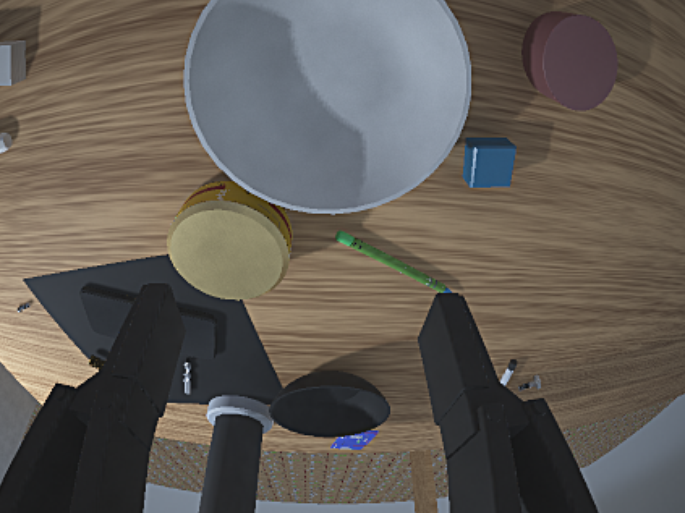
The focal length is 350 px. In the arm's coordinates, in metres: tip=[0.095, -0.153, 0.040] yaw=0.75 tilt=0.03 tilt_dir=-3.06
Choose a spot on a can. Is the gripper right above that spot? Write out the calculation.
Can: pixel (230, 241)
Spot straight below the gripper: (312, 159)
Error right in the picture ≈ -0.050 m
Error up in the picture ≈ -0.046 m
Picture right, in the arm's axes = (cos(yaw), sin(yaw)) = (cos(0.75), sin(0.75)) = (0.732, 0.682)
Picture up, in the arm's axes = (-sin(yaw), cos(yaw)) = (-0.682, 0.732)
Move = error right * picture right + error up * picture up = -0.050 * (0.732, 0.682) + (-0.046) * (-0.682, 0.732) = (-0.005, -0.068) m
New position = tip + move = (0.095, -0.153) + (-0.005, -0.068) = (0.090, -0.221) m
Distance to move = sqrt((-0.005)^2 + (-0.068)^2) = 0.068 m
Lined up (within 0.02 m)? 0.068 >= 0.02, so no
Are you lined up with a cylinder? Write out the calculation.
Cylinder: pixel (570, 59)
Spot straight below the gripper: (312, 159)
Error right in the picture ≈ 0.141 m
Error up in the picture ≈ 0.093 m
Picture right, in the arm's axes = (cos(yaw), sin(yaw)) = (cos(0.75), sin(0.75)) = (0.732, 0.682)
Picture up, in the arm's axes = (-sin(yaw), cos(yaw)) = (-0.682, 0.732)
Move = error right * picture right + error up * picture up = 0.141 * (0.732, 0.682) + 0.093 * (-0.682, 0.732) = (0.040, 0.164) m
New position = tip + move = (0.095, -0.153) + (0.040, 0.164) = (0.135, 0.011) m
Distance to move = sqrt(0.040^2 + 0.164^2) = 0.169 m
Lined up (within 0.02 m)? 0.169 >= 0.02, so no
